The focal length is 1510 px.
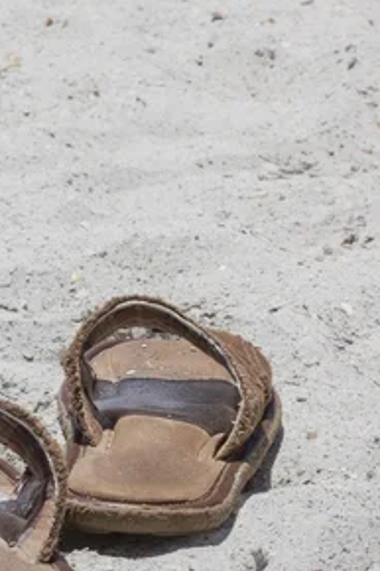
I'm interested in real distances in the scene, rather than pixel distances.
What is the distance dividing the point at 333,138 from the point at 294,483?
974 millimetres

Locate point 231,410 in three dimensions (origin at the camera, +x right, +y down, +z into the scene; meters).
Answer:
(0.07, 0.22, 2.63)

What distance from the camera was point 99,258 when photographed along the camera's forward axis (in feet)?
9.66

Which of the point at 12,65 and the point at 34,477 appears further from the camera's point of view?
the point at 12,65

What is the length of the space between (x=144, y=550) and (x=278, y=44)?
147 cm

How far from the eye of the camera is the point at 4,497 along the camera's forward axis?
248 centimetres

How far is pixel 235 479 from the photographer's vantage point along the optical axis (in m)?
2.47

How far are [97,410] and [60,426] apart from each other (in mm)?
72

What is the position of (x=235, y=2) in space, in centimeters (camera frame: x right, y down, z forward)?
(11, -68, 360)

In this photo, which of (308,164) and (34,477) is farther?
(308,164)

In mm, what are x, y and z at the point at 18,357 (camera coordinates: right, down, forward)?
(-312, 131, 2741)

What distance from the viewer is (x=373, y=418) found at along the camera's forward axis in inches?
104

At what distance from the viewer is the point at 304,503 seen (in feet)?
8.13

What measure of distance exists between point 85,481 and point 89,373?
0.28 metres

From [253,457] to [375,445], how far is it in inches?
8.6

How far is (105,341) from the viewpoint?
110 inches

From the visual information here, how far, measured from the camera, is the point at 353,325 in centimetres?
283

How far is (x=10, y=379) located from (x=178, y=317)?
1.04ft

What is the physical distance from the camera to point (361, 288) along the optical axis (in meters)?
2.91

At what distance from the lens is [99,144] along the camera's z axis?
3.22m

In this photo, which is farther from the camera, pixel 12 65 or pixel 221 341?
pixel 12 65
